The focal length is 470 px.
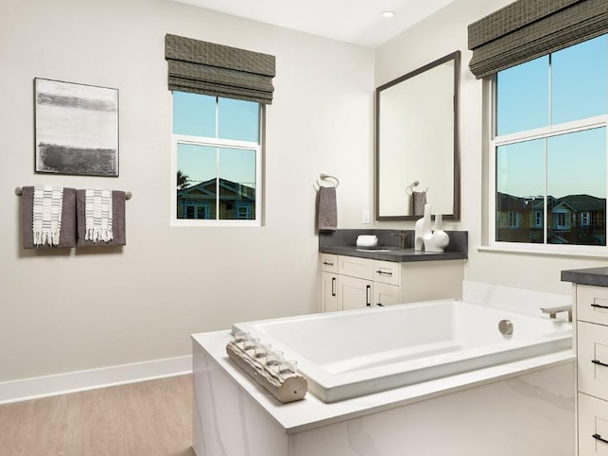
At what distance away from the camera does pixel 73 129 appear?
3.17m

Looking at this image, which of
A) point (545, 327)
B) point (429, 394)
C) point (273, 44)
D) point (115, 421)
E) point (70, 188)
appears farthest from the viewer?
point (273, 44)

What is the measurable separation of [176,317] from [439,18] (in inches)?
112

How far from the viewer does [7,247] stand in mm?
3036

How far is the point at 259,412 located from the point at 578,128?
2201 millimetres

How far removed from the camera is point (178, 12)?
3.47m

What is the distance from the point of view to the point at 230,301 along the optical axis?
3.62m

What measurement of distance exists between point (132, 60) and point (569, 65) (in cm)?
275

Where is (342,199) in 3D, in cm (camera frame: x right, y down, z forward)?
(34, -24, 402)

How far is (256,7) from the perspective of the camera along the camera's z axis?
3.48m

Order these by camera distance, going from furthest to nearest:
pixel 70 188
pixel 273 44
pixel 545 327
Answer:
pixel 273 44 → pixel 70 188 → pixel 545 327

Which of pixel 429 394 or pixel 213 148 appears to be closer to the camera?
pixel 429 394

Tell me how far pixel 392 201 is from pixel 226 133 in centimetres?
142

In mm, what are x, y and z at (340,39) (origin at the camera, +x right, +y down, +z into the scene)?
(321, -1574, 3987)

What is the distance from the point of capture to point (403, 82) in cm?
376

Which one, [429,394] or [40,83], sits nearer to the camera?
[429,394]

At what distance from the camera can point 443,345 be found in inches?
107

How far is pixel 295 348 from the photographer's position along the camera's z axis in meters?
2.35

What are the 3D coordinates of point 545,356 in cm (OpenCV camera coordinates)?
(97, 52, 181)

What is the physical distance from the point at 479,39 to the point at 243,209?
2073 millimetres

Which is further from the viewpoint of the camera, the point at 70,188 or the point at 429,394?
the point at 70,188

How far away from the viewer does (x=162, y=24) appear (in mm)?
3425

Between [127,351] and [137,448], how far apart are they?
1099mm
